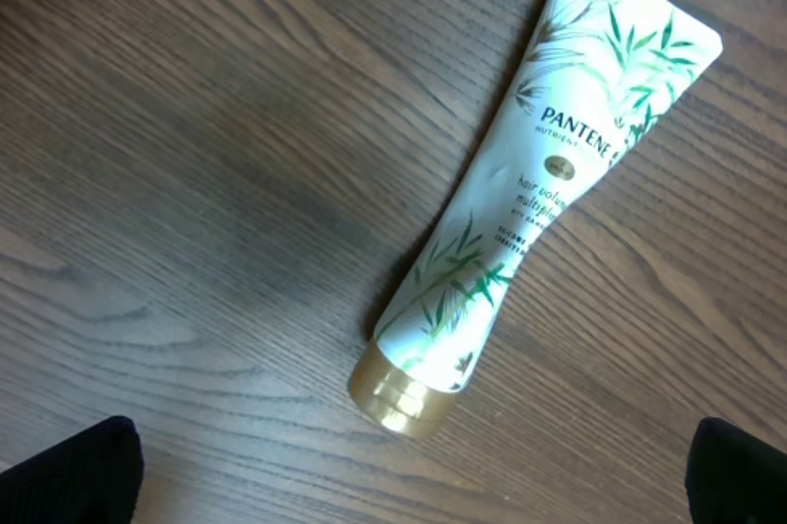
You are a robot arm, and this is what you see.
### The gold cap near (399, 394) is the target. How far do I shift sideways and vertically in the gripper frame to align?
Left 0.2 centimeters; down 7.6 centimeters.

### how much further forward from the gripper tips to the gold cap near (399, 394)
10.4 centimeters.

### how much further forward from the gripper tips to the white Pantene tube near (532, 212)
11.8 centimeters.

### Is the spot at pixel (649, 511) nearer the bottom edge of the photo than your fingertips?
Yes.

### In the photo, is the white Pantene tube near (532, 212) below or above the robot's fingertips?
Above.

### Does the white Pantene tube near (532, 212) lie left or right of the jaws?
Right.

